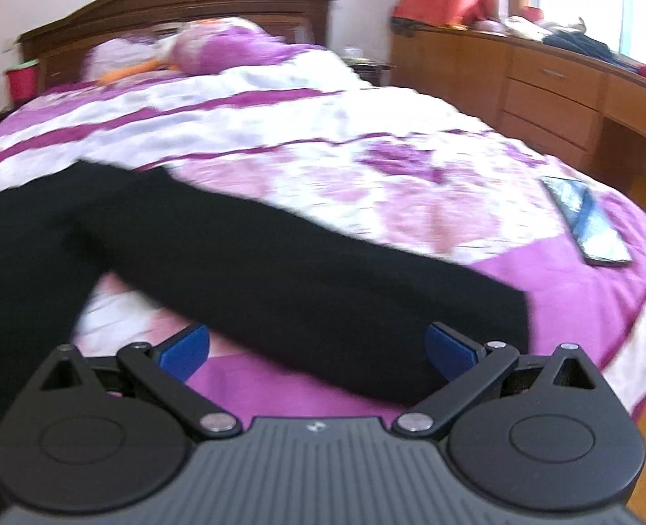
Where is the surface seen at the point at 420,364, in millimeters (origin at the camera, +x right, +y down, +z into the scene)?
(49, 51, 158)

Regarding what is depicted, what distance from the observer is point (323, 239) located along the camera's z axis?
23.3cm

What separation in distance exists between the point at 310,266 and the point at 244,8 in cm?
213.8

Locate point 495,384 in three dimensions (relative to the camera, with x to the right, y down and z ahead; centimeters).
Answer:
(4.2, 3.0, 7.1)

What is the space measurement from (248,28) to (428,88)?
4.059 feet

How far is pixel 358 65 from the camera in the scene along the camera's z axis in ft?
5.603

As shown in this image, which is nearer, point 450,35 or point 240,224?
point 240,224

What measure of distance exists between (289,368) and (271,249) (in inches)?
3.45

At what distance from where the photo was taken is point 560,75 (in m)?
0.931

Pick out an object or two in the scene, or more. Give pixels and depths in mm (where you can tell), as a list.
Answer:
- phone [589, 218]: 303 mm
- dark wooden headboard [167, 6]: 1421 mm
- purple pillow [231, 41]: 884 mm
- red bucket [20, 80]
- bed [312, 155]: 365 mm

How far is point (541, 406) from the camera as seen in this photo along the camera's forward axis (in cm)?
5.4

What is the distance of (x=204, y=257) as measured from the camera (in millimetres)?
207

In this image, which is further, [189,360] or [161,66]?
[161,66]

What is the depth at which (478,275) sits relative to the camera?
210mm

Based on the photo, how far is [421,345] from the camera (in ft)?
0.545

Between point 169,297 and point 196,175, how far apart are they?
177 millimetres

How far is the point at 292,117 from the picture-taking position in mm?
462

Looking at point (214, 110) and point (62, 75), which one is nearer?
point (214, 110)
